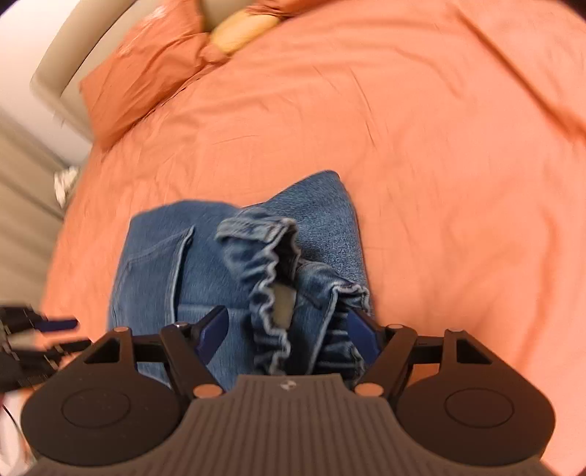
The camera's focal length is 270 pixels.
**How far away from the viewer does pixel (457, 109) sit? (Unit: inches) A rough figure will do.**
Approx. 9 inches.

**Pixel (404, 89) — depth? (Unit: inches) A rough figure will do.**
Approx. 11 inches.

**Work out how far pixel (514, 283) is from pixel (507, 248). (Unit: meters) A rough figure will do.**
Approx. 0.03 meters.

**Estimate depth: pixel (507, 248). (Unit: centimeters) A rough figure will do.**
Approx. 17 centimeters.

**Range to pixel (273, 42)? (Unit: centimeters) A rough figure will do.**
Approx. 50 centimeters.

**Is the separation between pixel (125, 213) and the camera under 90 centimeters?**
Yes.

